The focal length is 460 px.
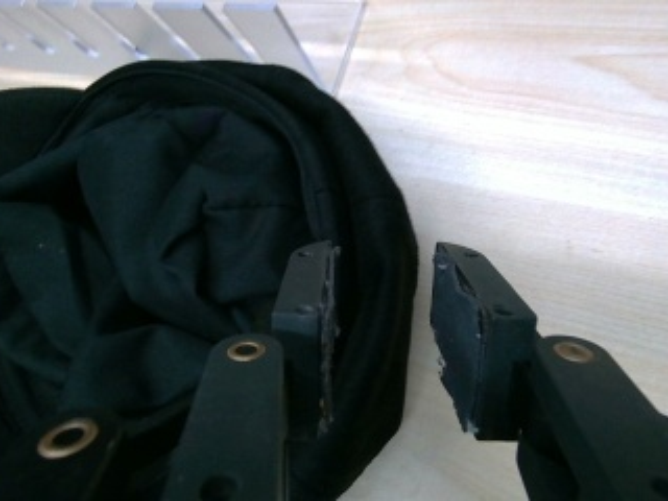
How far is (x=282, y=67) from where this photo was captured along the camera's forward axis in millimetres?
194

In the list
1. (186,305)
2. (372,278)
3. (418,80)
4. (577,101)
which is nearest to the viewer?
(372,278)

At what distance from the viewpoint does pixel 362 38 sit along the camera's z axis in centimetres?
24.3

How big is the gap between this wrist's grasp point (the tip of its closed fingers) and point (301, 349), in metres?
0.04

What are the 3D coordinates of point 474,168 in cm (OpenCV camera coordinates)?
(6.4, -3.8, 20.6)

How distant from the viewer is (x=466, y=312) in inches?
3.20

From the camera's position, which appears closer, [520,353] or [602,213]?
[520,353]

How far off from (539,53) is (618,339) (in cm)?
13.3

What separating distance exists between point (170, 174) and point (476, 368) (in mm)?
156

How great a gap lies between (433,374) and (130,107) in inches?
7.22

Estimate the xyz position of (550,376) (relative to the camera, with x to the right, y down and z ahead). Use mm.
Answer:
(31, 18, 64)

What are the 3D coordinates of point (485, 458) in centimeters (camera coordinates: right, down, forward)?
(5.9, 8.1, 17.5)

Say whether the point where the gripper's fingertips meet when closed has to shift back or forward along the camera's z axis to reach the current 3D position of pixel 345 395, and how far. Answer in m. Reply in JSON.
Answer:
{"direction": "forward", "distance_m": 0.026}

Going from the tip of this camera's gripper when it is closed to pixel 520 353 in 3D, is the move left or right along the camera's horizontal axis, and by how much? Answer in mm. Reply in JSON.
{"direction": "right", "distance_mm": 19}

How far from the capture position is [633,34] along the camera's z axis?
0.648ft

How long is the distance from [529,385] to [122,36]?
0.25 metres

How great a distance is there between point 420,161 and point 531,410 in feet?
0.52

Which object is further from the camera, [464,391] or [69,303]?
[69,303]

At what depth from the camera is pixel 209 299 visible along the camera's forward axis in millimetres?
172

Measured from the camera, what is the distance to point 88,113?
225 millimetres

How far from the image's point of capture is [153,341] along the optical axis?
17.8 centimetres

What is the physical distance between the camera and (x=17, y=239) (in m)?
0.21

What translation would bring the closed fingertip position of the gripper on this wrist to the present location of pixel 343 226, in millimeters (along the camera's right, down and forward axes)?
(-8, -15, 47)

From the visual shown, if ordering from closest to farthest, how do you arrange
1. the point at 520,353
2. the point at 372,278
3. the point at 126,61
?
the point at 520,353 → the point at 372,278 → the point at 126,61

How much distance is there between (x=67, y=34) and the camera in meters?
0.25

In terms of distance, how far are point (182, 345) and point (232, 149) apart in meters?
0.08
